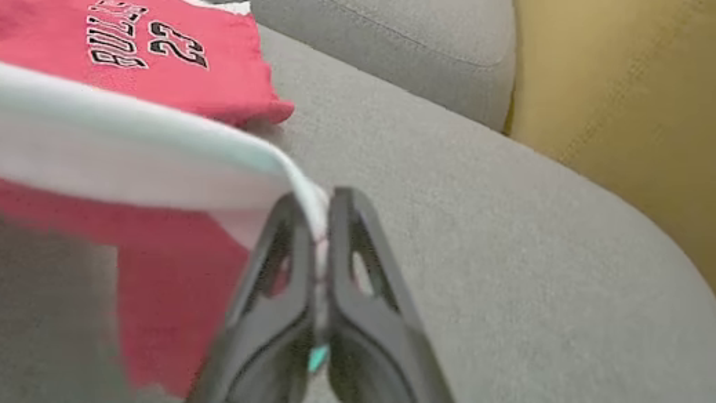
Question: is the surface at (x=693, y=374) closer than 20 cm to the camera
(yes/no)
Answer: no

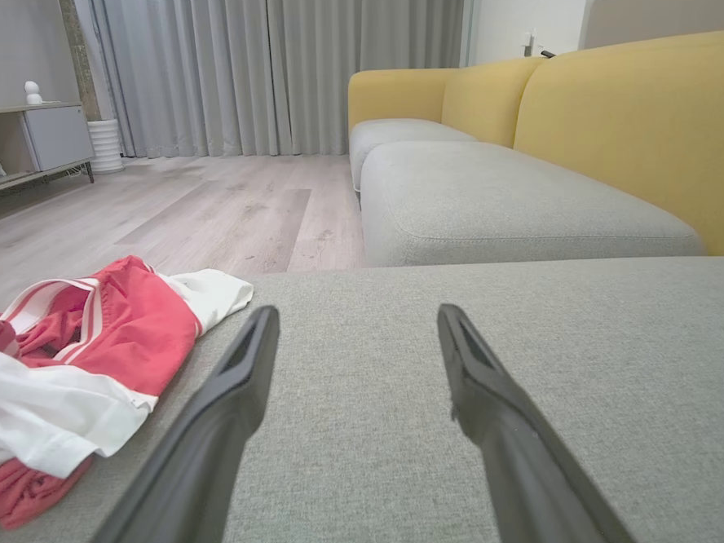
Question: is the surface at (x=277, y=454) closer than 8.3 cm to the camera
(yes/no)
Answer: no

